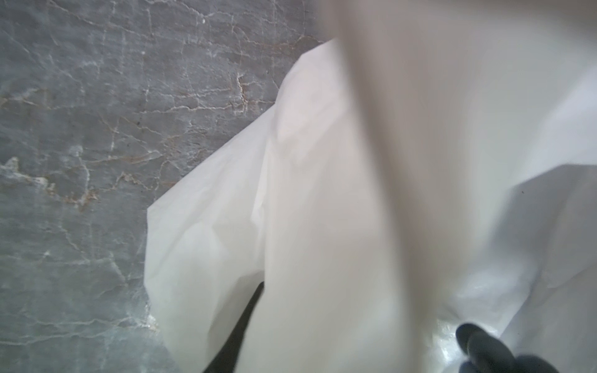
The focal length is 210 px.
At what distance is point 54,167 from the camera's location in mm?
100

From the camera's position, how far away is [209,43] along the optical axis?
120mm

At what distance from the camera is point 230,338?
7.0cm

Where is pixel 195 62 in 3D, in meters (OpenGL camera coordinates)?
(-0.058, 0.061, -0.118)

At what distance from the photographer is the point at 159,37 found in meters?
0.114

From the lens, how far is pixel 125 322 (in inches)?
4.03

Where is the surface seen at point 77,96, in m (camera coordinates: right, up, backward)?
(-0.110, 0.038, -0.104)

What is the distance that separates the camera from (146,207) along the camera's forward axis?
10.8cm

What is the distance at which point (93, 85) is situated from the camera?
0.106m

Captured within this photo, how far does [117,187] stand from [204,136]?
0.048m

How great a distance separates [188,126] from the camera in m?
0.115

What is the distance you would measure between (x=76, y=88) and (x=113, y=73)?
0.018 metres

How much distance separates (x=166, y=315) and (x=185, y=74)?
12.0 centimetres

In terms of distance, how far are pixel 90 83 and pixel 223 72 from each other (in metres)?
0.065

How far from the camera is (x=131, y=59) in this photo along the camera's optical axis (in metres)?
0.110

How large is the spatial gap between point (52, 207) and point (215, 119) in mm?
85

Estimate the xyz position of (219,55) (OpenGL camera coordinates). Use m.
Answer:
(-0.046, 0.066, -0.121)

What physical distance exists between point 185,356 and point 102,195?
8.7cm
